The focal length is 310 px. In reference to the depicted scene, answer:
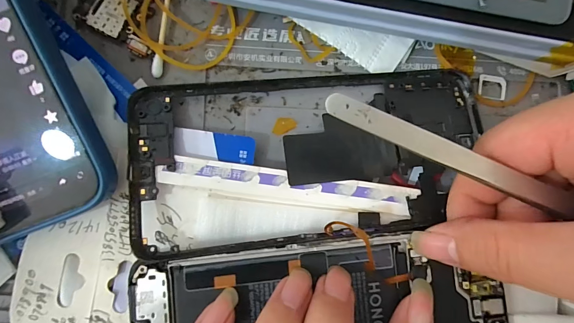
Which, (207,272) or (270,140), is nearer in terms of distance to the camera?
(207,272)

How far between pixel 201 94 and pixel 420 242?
4.74 inches

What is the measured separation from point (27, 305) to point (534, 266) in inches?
7.59

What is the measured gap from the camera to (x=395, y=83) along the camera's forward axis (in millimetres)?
159

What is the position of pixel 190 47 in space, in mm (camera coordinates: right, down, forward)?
(-48, -57, 154)

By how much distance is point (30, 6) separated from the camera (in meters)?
0.116

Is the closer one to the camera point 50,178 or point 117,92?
point 50,178

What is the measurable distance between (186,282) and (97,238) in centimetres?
4.5

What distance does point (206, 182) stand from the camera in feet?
0.455

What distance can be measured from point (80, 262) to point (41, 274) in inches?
0.66

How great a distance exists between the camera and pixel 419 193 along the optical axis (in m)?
0.149

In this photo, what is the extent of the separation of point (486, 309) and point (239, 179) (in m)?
0.126

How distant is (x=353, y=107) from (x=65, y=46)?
0.441 ft

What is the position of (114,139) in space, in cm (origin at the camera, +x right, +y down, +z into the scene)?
(-7.6, -1.0, 13.6)

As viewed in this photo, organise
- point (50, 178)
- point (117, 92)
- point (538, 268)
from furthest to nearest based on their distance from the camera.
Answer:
point (117, 92), point (50, 178), point (538, 268)

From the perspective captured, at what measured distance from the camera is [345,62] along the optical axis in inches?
6.37

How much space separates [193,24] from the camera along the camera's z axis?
15.4cm

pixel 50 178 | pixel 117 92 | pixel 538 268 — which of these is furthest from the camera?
pixel 117 92

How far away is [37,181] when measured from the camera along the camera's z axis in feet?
0.401

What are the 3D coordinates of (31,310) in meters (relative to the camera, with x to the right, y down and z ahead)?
(-0.107, 0.063, 0.131)

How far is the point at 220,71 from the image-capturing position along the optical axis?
156mm

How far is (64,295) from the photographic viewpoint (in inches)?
5.24

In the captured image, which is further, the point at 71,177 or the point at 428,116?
the point at 428,116
